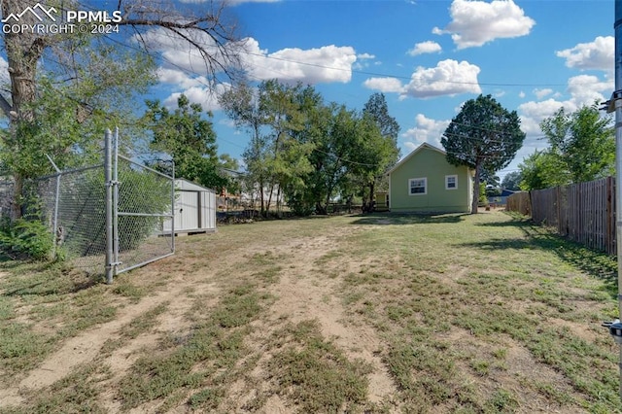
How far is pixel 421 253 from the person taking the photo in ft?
20.3

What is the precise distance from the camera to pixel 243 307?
371 cm

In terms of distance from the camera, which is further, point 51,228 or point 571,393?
point 51,228

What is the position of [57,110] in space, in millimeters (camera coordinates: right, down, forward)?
(-5142, -1964, 6613)

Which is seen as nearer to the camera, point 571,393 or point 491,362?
point 571,393

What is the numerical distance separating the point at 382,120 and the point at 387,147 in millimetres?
15094

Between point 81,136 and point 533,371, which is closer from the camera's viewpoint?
point 533,371

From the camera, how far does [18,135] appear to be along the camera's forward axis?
21.6 ft

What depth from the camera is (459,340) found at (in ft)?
9.20

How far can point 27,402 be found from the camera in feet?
7.35

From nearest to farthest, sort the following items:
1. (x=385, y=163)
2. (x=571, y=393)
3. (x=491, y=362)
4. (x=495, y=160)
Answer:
(x=571, y=393) → (x=491, y=362) → (x=495, y=160) → (x=385, y=163)

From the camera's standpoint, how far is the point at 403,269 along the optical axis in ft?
16.4

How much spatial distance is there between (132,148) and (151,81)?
183cm

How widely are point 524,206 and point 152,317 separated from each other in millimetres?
19688

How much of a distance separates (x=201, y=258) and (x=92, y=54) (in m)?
5.50

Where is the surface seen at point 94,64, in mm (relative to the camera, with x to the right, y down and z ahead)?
(-5018, -3304, 7555)

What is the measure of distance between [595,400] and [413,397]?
1.09 m

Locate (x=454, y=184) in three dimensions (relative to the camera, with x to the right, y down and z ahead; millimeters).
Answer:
(8627, -1374, 19594)

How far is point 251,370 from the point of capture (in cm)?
252

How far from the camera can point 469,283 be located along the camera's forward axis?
13.8 ft

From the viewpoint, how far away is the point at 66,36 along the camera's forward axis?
23.4 feet

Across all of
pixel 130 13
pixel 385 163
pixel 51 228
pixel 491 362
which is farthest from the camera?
pixel 385 163

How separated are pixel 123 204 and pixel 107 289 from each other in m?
1.97
